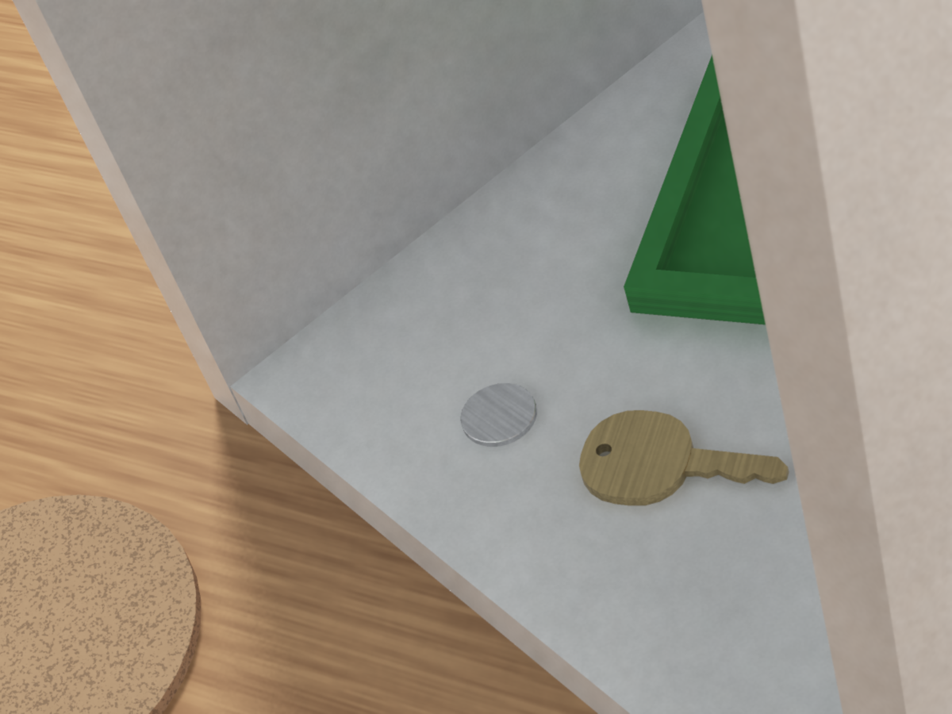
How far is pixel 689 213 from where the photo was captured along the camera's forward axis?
1.803 ft

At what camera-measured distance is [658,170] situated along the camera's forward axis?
568 millimetres

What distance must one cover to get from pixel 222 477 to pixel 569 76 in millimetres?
151

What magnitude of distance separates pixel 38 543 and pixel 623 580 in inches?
6.54

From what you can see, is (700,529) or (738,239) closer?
(700,529)

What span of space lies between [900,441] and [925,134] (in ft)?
0.168

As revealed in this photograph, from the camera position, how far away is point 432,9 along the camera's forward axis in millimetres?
536

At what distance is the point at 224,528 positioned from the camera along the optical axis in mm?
540

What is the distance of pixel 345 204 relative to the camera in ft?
1.798

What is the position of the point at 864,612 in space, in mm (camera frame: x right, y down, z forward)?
(60, 39, 315)

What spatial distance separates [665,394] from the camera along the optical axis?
1.683ft

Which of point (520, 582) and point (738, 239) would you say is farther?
point (738, 239)

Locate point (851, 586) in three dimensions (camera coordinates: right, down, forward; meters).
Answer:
(0.058, 0.035, 0.313)

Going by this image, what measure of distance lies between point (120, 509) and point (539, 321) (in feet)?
0.404

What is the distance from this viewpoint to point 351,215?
1.809 feet

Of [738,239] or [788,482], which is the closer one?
[788,482]

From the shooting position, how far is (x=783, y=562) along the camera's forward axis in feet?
1.544
